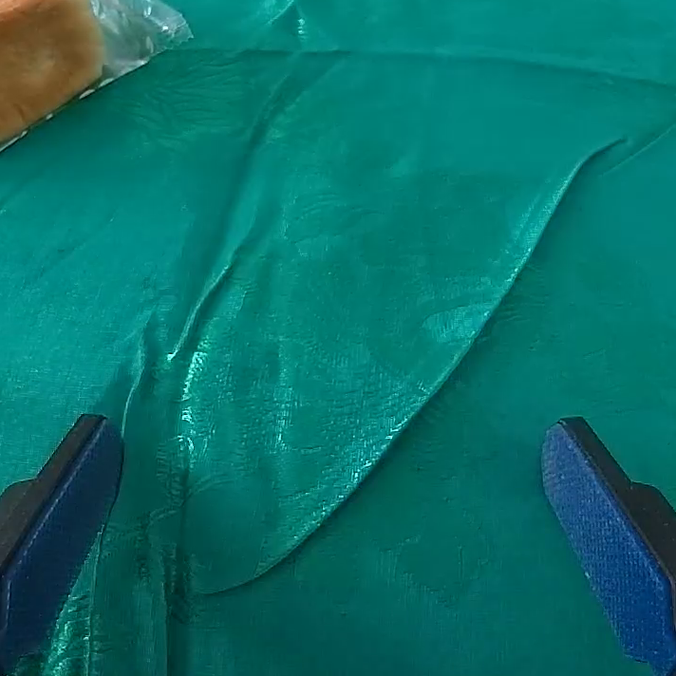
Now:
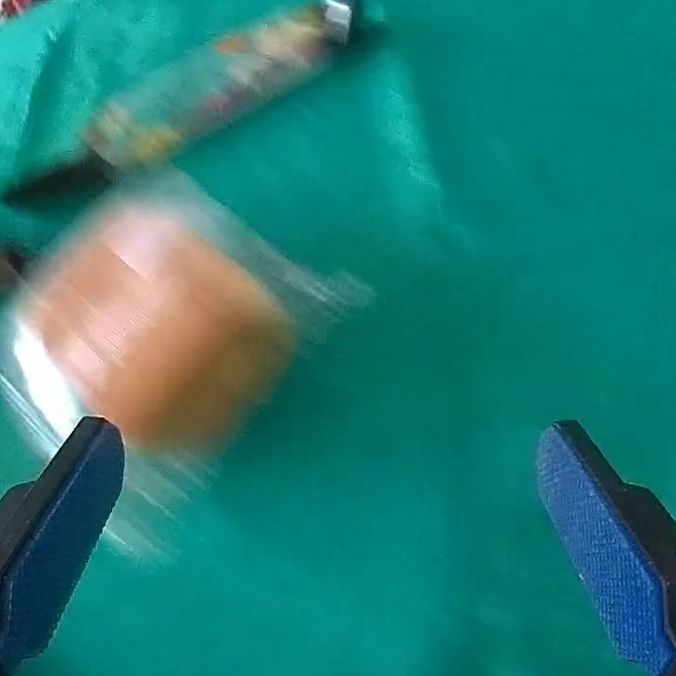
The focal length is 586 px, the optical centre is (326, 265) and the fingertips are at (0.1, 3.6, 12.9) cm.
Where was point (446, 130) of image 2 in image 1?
out of view
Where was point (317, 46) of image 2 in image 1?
out of view
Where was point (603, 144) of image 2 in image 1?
[485, 6]
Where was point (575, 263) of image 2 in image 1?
[414, 65]
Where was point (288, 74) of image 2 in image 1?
out of view
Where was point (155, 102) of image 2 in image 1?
out of view
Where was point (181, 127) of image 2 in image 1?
out of view
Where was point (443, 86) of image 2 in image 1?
out of view
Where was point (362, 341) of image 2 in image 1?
[167, 78]
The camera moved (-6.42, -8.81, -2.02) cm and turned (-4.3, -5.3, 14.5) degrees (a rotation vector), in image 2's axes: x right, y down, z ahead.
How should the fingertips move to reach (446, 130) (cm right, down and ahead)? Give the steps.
In image 1: out of view, so can't triangulate
Depth ≈ 24.8 cm
Right of the camera ≈ 5.2 cm
Down from the camera ≈ -5.9 cm
Offset = (right, down, depth) - fingertips = (5.2, -5.9, 24.8) - (0.1, 3.6, 12.9) = (5.1, -9.5, 11.9) cm
Between the fingers? no
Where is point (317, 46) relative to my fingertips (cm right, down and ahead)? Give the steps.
In image 1: out of view, so can't triangulate
Depth ≈ 27.9 cm
Right of the camera ≈ -0.5 cm
Down from the camera ≈ -10.9 cm
Offset = (right, down, depth) - fingertips = (-0.5, -10.9, 27.9) - (0.1, 3.6, 12.9) = (-0.6, -14.5, 15.0) cm
Between the fingers? no
